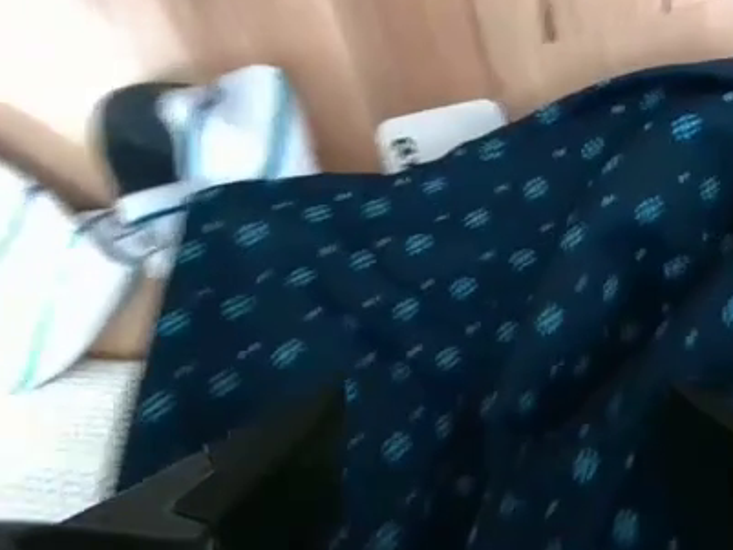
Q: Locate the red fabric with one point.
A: red fabric not found
